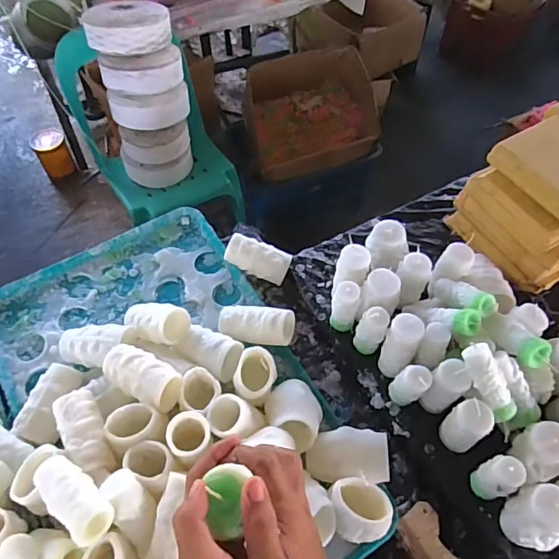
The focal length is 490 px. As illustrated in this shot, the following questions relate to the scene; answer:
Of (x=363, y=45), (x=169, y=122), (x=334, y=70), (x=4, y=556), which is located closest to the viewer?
(x=4, y=556)

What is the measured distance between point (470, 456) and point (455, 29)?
7.269 feet

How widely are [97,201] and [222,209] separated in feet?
1.715

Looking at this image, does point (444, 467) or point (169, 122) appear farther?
point (169, 122)

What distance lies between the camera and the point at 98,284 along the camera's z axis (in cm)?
90.3

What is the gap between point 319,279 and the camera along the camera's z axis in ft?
2.836

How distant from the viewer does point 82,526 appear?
0.558m

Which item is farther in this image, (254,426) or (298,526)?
(254,426)

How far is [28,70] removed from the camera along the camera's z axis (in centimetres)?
240.8

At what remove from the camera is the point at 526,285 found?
831mm

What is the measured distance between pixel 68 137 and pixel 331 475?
172.6 cm

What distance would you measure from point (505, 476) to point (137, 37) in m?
1.221

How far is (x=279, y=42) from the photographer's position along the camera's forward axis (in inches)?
99.98

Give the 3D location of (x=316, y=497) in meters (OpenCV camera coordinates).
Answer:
(0.048, 0.282, 0.628)

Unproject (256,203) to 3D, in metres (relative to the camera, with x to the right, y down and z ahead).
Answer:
(-0.079, -0.264, 1.683)

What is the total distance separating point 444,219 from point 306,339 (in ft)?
1.195

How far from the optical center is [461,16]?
2.244m

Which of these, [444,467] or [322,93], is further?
[322,93]

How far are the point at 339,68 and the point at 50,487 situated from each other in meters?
1.508

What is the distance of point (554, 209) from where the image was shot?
72.5 cm

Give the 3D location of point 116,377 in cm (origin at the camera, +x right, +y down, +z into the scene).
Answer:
(-23.8, 14.3, 71.2)

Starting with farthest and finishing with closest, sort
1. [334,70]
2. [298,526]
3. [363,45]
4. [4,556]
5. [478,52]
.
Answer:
[478,52]
[363,45]
[334,70]
[4,556]
[298,526]

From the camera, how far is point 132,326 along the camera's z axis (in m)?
0.781
